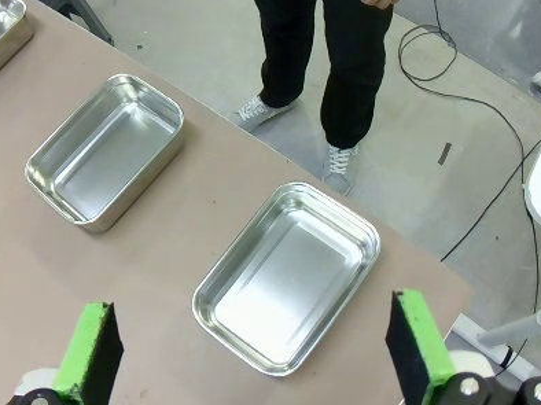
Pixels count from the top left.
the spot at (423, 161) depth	5 ft.
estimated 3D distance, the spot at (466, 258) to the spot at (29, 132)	4 ft.
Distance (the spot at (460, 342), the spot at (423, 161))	2 ft.
